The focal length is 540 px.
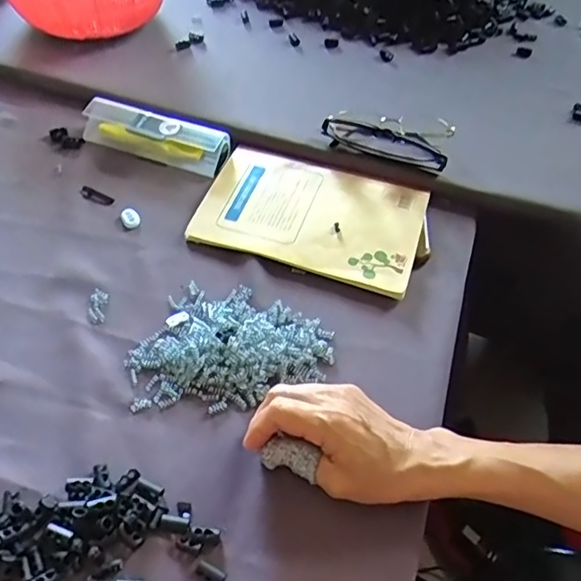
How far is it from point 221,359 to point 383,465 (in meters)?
0.148

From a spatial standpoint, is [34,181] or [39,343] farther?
[34,181]

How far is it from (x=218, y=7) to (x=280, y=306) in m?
0.527

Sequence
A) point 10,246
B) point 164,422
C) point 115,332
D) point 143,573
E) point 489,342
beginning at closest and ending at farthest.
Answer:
1. point 143,573
2. point 164,422
3. point 115,332
4. point 10,246
5. point 489,342

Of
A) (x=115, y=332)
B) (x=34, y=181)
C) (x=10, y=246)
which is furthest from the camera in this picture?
(x=34, y=181)

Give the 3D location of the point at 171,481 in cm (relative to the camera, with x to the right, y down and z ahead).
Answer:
(-8.2, 13.1, 37.3)

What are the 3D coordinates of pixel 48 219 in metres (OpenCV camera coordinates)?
(-0.234, -0.069, 0.527)

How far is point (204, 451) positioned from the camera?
38.9 centimetres

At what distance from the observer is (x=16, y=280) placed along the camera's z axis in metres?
0.478

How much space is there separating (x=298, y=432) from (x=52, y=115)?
0.476m

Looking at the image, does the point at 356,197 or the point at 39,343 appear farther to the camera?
the point at 356,197

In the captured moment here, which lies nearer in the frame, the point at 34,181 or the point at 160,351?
the point at 160,351

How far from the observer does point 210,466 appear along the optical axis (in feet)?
1.251

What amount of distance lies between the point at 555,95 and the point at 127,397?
2.065 feet

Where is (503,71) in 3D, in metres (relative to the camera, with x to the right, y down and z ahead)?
(0.282, -0.289, 0.720)

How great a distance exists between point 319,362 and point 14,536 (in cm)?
23.8

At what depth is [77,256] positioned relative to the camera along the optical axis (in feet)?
1.625

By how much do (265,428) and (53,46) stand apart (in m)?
0.586

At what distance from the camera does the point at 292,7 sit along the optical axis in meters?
0.770

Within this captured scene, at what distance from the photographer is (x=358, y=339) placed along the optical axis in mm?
456

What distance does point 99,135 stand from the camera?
1.946 feet

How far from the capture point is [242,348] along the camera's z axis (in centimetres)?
42.4

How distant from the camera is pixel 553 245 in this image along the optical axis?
1.771 ft
